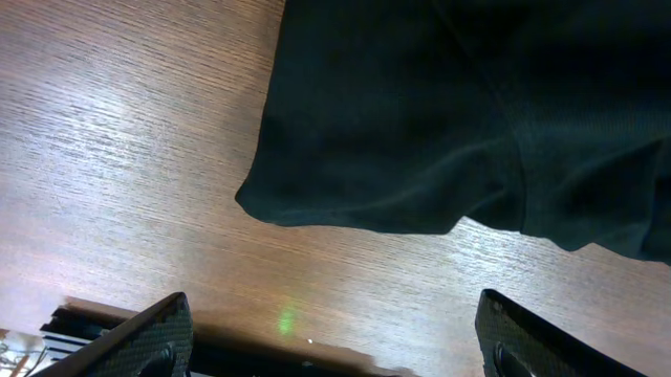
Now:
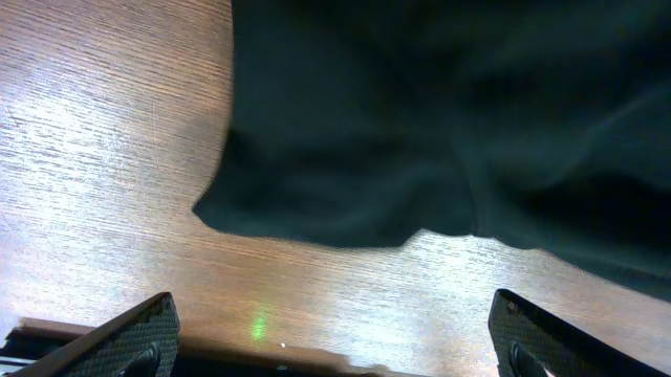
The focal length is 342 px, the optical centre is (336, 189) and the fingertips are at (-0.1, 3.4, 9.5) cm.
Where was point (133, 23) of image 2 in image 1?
[191, 17]
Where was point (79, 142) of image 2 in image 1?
[130, 132]
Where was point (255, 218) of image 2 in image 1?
[293, 204]
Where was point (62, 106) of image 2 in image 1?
[118, 96]
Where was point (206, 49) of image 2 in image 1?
[258, 44]
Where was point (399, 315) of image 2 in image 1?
[430, 319]
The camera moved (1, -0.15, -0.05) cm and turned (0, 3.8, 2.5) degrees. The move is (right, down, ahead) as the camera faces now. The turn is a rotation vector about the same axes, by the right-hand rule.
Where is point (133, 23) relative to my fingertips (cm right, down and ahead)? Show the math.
In image 1: (191, 17)
Lens distortion: small
Corrected for the turn = (191, 17) rotated by (0, -3.8, -2.5) degrees = (156, 19)
Shift in x = 156 − 133 = 23 px
Pixels from centre = 156 − 336 = -180 px
Depth = (focal length × move right − pixels from centre × move ahead) / shift = (342 × 1 − (-180) × (-0.05)) / 23 = (342 − 9) / 23 = 333 / 23 = 14.5 cm
Right of the camera ≈ -8.7 cm
Down from the camera ≈ -7.2 cm
Offset = (right, down, depth) − fingertips = (-8.7, -7.2, 14.5) − (-0.1, 3.4, 9.5) = (-8.6, -10.6, 5.0) cm
Would the fingertips close on that exact spot? no
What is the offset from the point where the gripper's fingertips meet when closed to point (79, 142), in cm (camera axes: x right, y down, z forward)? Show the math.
In image 1: (130, 132)
Lens distortion: small, but there's too little parallax to triangulate reliably
Estimated depth ≈ 17.8 cm
Right of the camera ≈ -13.6 cm
Down from the camera ≈ -2.5 cm
Offset = (right, down, depth) − fingertips = (-13.6, -2.5, 17.8) − (-0.1, 3.4, 9.5) = (-13.5, -5.9, 8.3) cm
Would the fingertips close on that exact spot? no
